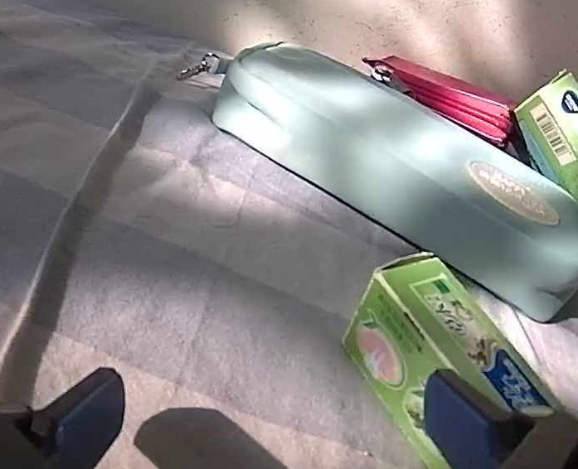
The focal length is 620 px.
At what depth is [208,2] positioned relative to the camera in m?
0.416

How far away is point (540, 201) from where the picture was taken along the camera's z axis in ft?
1.017

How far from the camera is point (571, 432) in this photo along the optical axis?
8.9cm

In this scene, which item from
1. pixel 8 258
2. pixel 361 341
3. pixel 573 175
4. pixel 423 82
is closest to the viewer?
pixel 8 258

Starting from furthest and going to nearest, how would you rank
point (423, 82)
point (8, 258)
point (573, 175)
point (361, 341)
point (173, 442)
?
point (423, 82) > point (573, 175) > point (361, 341) > point (8, 258) > point (173, 442)

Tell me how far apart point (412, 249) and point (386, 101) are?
8.3cm

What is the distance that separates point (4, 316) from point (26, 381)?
25mm

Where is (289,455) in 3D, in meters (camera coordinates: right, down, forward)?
(0.000, 0.066, 0.178)

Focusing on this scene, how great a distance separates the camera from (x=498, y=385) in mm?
174

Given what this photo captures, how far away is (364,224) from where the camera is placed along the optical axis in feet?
0.989

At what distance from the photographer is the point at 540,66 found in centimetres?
41.3

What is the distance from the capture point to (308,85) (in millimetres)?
311

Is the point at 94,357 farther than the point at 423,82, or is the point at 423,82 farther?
the point at 423,82

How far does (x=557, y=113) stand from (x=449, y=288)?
16.7cm

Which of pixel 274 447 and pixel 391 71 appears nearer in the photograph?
pixel 274 447

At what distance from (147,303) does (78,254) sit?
3.0 cm

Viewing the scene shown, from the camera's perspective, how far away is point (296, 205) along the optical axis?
0.290m

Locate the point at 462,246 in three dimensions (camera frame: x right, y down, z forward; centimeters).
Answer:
(8.3, 0.6, 28.9)

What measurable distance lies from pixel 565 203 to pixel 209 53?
246 millimetres

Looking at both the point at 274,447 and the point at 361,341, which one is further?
the point at 361,341

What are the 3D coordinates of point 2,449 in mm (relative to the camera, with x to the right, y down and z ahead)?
(-42, 32, 81)

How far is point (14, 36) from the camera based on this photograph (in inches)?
12.53

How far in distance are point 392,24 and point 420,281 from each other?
26.7 cm
